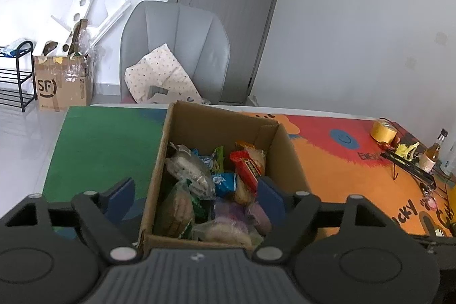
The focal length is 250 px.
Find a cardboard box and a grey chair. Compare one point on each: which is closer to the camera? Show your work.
Cardboard box: at (286, 151), depth ≈ 30.2 cm
Grey chair: at (179, 41), depth ≈ 106.6 cm
Depths: 30.2 < 106.6
Answer: cardboard box
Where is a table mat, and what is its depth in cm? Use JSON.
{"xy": [98, 145], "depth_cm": 37.8}
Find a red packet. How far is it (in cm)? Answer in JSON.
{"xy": [246, 169], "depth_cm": 29.9}
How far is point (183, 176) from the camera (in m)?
0.259
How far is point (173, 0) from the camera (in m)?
1.709
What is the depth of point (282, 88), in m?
1.803
